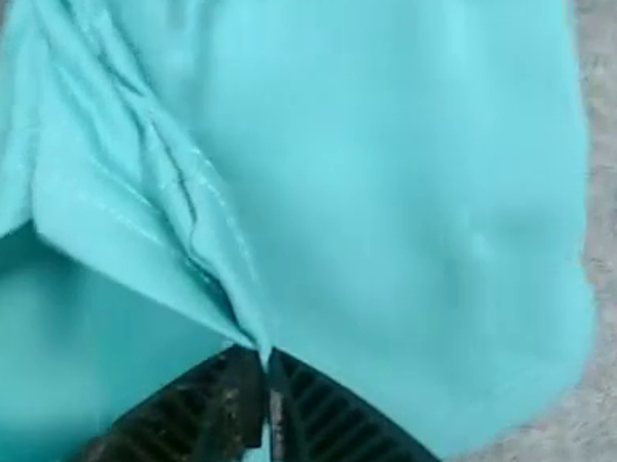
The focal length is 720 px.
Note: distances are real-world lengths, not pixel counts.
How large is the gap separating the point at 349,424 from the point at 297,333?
6.9cm

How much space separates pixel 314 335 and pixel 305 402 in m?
0.061

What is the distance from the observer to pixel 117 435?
105 millimetres

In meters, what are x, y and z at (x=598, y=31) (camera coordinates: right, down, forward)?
(0.083, -0.057, 0.213)

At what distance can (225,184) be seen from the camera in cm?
16.4

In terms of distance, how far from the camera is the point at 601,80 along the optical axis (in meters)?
0.218

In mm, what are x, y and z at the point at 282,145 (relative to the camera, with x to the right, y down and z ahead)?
(-6, -19, 165)

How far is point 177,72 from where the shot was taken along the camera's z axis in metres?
0.154

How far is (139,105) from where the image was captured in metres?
0.152

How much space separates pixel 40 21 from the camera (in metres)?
0.147

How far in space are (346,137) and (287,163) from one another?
0.63 inches

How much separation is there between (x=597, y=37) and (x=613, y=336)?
0.323ft

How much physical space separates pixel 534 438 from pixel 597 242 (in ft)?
0.228

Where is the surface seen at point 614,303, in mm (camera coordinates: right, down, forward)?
(102, 24, 241)

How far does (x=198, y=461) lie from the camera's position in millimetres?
103

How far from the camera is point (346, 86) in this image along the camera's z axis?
16.9 centimetres

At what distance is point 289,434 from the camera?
0.117 meters
